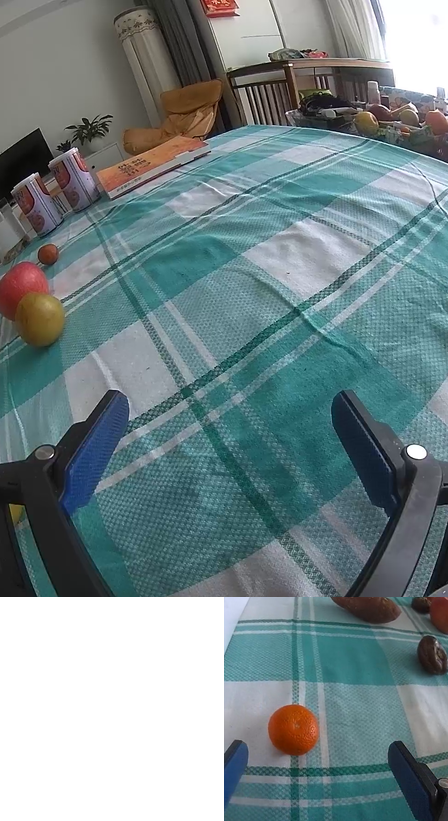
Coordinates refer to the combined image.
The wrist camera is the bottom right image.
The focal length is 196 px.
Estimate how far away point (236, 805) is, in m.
0.106
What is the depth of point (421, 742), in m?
0.146
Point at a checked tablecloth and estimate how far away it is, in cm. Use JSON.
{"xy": [351, 695], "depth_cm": 17.1}
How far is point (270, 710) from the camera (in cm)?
15.3
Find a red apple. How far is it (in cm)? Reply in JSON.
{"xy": [447, 614], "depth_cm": 23.3}
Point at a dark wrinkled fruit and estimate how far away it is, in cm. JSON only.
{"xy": [433, 658], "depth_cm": 18.3}
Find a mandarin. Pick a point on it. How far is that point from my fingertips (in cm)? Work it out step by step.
Where the fingertips would meet: at (317, 740), depth ≈ 13.1 cm
Mandarin: at (293, 730), depth ≈ 12.0 cm
Ahead = object depth − fingertip depth = 12.0 − 13.1 = -1.1 cm
Right of the fingertips ≈ -1.4 cm
Down from the fingertips ≈ -0.9 cm
Distance = √(ahead² + right² + down²) = √((-1.1)² + (-1.4)² + (-0.9)²) = 2.0 cm
